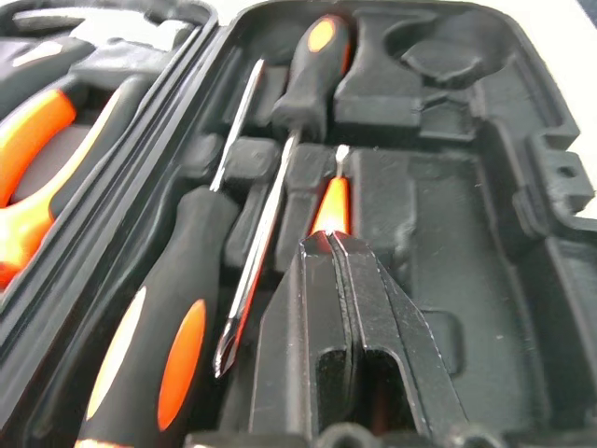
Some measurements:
depth to point [371, 225]: 10.2 cm
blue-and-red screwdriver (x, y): not found
estimated 3D distance, point [570, 352] to the slim orange tester screwdriver at pixel [330, 206]: 7.1 cm
3D distance between point [103, 344] and point [93, 66]: 13.3 cm
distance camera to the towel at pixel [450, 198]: no towel visible
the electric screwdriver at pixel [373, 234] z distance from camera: electric screwdriver not found
